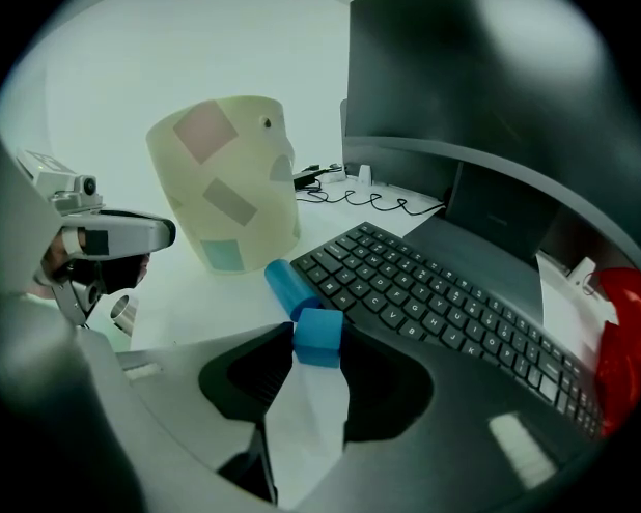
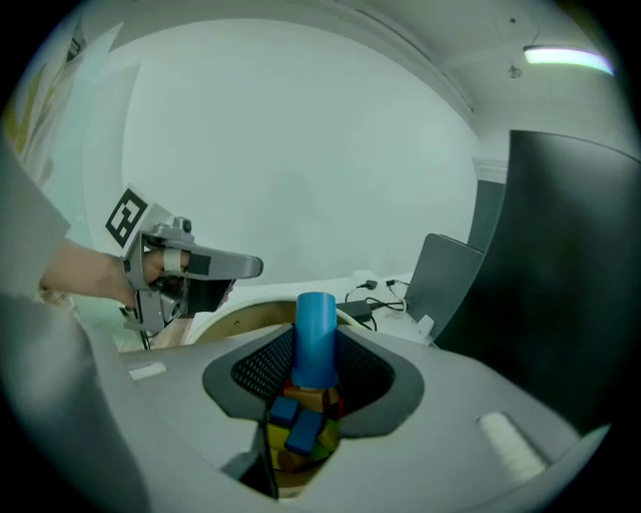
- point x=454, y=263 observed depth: 10.1 inches
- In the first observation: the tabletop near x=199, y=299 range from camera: 6.3 inches
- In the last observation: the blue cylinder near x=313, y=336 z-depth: 3.8 inches
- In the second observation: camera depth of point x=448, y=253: 10.8 inches
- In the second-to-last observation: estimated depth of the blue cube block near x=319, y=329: 4.0 inches
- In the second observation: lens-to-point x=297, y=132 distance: 14.3 inches
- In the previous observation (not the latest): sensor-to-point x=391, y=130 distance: 6.8 inches
